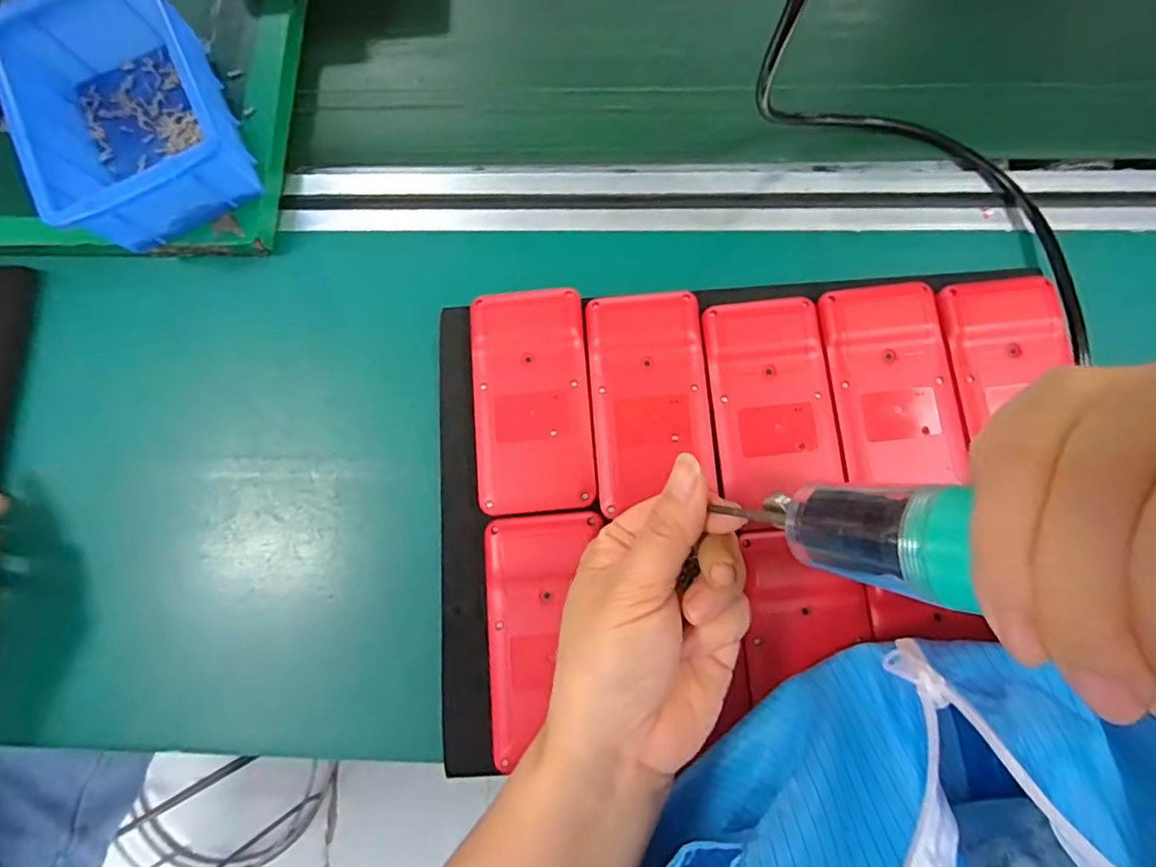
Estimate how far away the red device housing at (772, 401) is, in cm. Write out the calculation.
Opposite edges: (754, 302), (786, 494)
Actual size ≈ 10.2 cm
Size in pixels = √((786 - 754)² + (494 - 302)²) = 195 px
Focal length ≈ 590 px
Distance = focal length × actual size / size in pixels = 590 × 10.2 / 195 = 30.9 cm
